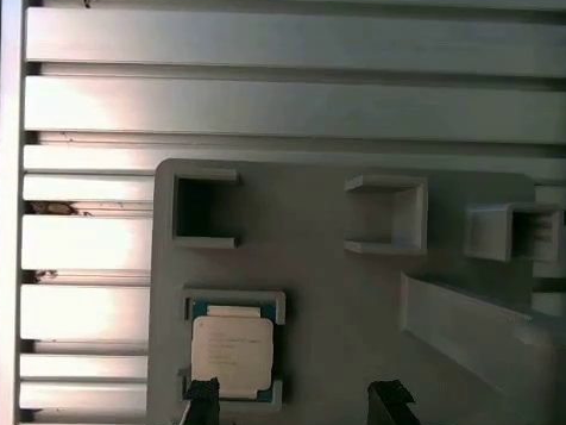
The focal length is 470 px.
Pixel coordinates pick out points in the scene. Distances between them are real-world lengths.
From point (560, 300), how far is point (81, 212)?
11.25 inches

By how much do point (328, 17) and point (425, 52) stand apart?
6.0 cm

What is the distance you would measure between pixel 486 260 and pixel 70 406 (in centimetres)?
25.4

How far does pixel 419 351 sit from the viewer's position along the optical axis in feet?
0.882

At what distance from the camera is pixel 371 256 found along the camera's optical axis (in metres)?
0.267

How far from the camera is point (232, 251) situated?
262 mm

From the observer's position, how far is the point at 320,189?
0.873ft

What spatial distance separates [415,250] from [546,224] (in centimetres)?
7.1

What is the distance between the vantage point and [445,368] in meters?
0.270

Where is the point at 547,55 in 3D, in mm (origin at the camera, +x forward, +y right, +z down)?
(281, 156, -93)

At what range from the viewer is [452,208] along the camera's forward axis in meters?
0.271

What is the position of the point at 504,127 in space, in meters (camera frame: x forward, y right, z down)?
(0.279, 0.130, -0.050)

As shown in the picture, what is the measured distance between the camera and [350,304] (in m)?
0.266

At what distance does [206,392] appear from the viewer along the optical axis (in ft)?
0.447

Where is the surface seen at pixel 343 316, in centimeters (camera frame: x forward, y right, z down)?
(26.6, 3.4, 5.8)

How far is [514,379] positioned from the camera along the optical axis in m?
0.142

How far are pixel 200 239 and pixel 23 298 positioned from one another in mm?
121

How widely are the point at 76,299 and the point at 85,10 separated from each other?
0.166m
